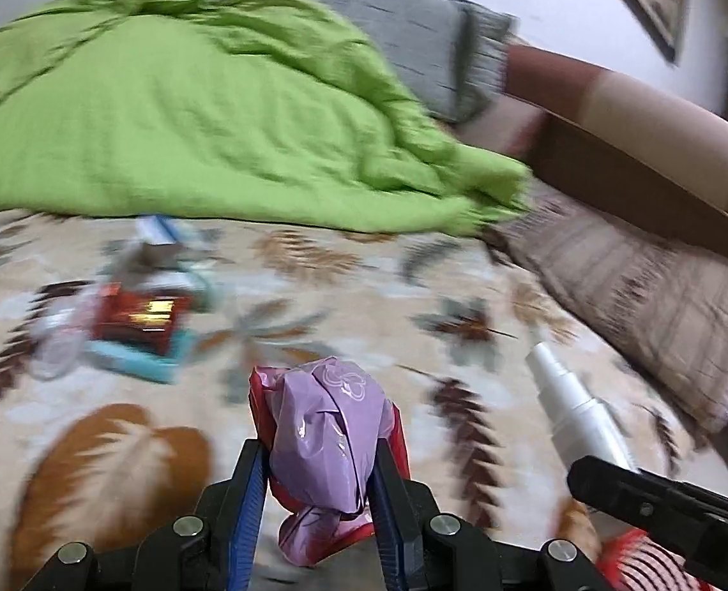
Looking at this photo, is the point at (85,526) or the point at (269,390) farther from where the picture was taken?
point at (85,526)

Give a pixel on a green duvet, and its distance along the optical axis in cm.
(165,129), 51.1 cm

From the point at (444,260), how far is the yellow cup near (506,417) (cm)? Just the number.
not in frame

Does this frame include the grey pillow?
yes

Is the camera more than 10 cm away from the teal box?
yes

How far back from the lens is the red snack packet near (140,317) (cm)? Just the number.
25.9

